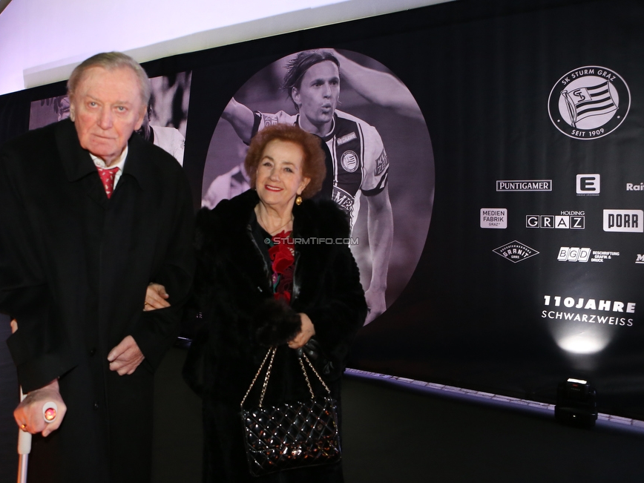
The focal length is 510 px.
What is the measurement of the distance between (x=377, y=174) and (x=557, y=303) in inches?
63.3

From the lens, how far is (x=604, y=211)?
3.27 m

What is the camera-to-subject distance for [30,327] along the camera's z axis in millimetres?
1255

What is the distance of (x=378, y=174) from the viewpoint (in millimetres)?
4068

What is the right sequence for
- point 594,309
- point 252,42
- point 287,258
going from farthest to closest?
point 252,42 > point 594,309 > point 287,258

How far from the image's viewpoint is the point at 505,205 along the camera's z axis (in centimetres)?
357

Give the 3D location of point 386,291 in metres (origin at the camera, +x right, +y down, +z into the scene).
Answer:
(0.51, 0.40, 4.04)

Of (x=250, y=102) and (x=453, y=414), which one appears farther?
(x=250, y=102)

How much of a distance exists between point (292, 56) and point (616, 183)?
9.03ft

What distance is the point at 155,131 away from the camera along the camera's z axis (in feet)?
17.9

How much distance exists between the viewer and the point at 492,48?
358cm

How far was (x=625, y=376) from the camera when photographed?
127 inches

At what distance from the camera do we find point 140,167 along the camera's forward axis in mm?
1450

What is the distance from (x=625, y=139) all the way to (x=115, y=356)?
10.5 feet

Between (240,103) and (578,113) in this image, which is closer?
(578,113)

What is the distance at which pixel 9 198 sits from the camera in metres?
1.28

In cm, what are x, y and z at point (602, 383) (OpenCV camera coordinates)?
(180, 91, 331)

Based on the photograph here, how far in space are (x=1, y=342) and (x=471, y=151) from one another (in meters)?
5.00

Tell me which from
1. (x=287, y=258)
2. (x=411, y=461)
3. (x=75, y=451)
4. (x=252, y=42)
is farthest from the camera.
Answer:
(x=252, y=42)

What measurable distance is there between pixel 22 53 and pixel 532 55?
6851 mm

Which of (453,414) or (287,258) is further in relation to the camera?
(453,414)

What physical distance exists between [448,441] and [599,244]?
157cm

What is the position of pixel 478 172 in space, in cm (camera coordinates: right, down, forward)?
(111, -49, 366)
